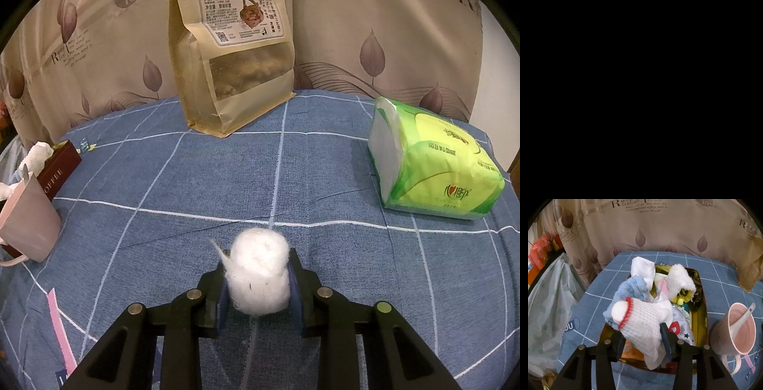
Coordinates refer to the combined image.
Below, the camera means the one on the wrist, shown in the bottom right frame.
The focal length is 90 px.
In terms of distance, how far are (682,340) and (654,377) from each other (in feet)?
0.38

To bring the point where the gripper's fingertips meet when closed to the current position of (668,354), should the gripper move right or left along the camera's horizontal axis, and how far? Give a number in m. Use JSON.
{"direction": "right", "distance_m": 0.023}

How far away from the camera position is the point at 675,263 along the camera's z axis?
307mm

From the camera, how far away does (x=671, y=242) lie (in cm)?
32.6

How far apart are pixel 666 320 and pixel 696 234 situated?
0.39 m

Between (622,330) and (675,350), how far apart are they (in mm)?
55

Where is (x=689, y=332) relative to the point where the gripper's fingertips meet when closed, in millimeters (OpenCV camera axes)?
(82, 24, 11)

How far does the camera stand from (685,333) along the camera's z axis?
0.464ft

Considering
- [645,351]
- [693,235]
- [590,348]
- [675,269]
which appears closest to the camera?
[590,348]

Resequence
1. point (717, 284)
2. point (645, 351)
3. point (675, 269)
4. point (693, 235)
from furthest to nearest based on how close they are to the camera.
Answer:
point (693, 235) → point (717, 284) → point (675, 269) → point (645, 351)

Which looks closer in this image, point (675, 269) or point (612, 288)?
point (675, 269)

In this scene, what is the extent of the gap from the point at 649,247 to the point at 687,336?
1.309 feet

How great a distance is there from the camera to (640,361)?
0.11 meters

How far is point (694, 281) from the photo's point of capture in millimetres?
177

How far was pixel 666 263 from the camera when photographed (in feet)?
1.02

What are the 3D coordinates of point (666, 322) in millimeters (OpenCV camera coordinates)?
(30, 30, 117)

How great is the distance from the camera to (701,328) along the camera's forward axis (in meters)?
0.14

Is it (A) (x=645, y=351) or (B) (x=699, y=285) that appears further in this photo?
(B) (x=699, y=285)

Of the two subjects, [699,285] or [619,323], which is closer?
[619,323]

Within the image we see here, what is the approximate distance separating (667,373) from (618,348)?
0.09 meters

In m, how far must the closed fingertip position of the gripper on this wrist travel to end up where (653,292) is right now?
0.12

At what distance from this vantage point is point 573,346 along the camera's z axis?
16.6 centimetres

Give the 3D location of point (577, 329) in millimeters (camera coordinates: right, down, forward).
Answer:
(-190, 84, 196)

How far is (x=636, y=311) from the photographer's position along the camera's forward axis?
9.2 cm

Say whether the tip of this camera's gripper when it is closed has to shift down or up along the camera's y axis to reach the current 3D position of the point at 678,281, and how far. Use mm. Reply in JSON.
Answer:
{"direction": "up", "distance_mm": 65}

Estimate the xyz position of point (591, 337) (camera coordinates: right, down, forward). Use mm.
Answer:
(-131, 94, 184)

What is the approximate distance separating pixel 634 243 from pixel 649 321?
1.350ft
